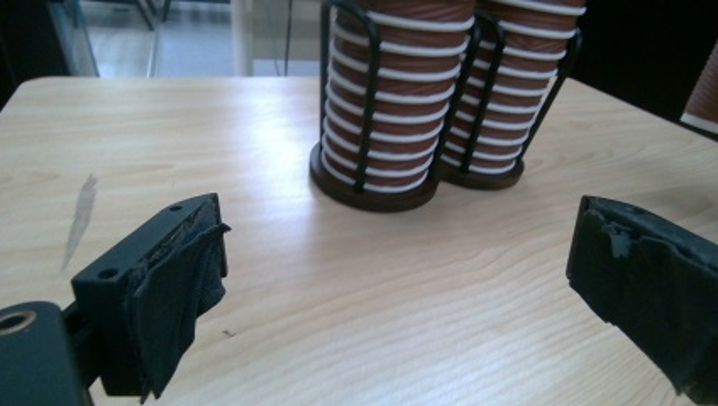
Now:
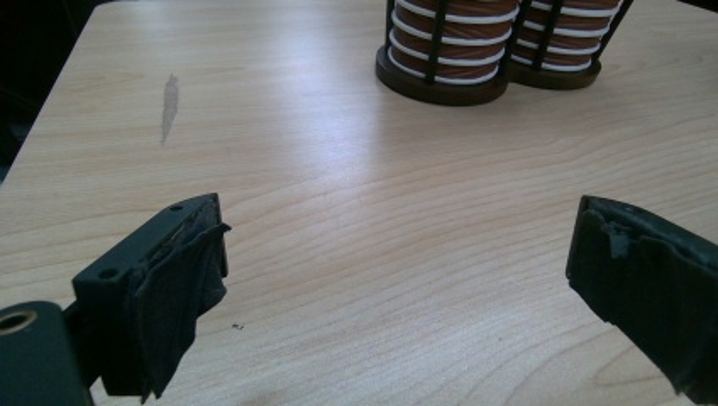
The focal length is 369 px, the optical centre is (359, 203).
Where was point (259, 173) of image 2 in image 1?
hidden
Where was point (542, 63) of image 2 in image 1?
[469, 166]
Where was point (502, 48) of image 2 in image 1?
[428, 158]
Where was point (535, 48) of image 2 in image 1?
[463, 152]
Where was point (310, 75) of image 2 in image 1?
[242, 174]
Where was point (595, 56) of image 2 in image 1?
[518, 158]
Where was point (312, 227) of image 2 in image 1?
[216, 381]
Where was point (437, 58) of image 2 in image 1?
[366, 169]
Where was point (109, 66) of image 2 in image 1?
[19, 164]
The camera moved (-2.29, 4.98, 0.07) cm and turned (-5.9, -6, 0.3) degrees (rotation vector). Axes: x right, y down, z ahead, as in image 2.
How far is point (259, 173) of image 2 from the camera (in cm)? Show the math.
In image 1: hidden, so can't triangulate
Estimated depth ≈ 19.9 cm
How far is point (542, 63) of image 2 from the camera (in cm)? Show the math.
In image 1: (469, 166)
Lens distortion: small
Corrected for the turn = (469, 166) rotated by (5.9, 6, -0.3) degrees = (515, 124)
Shift in y = 124 - 63 = 61 px
Pixels from centre = 124 - 203 = -79 px
Depth = (focal length * move down - pixels from centre * move ahead) / shift = (369 * 4.98 - (-79) * 0.07) / 61 = (1837.62 - (-5.53)) / 61 = 1843.15 / 61 = 30.2 cm
